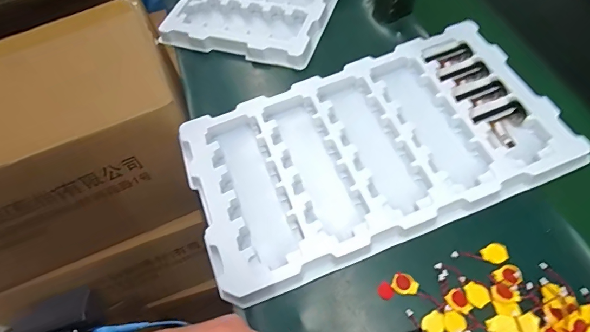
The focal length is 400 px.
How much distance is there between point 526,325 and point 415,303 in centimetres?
10.0

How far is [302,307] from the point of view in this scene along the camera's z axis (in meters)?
0.41

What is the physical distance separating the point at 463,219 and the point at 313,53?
31.1cm

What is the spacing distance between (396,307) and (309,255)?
9.9 centimetres

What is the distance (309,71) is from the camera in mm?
581

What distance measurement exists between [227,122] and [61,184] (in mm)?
231

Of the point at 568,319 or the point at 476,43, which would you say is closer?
the point at 568,319

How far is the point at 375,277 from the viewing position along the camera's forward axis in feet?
1.35

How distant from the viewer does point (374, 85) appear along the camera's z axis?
51.8cm

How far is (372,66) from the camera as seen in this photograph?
0.53m

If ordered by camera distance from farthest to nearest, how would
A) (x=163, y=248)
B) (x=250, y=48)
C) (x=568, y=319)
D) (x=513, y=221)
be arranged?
(x=163, y=248), (x=250, y=48), (x=513, y=221), (x=568, y=319)

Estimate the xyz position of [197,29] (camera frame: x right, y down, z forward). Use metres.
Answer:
(-0.152, -0.213, 0.623)

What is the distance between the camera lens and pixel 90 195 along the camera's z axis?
571mm

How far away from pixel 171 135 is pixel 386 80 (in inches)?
11.64

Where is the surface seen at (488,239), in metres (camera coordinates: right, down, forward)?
(0.204, 0.077, 0.415)

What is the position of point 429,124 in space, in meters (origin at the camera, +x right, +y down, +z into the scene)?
(0.164, -0.051, 0.480)

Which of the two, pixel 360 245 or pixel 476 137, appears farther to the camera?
pixel 476 137

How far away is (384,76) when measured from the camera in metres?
0.52

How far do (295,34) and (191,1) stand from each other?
195mm

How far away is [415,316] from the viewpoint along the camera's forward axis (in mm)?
385

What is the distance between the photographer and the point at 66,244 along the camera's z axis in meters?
0.63

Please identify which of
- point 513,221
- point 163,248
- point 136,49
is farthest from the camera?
point 163,248

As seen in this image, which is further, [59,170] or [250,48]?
[250,48]
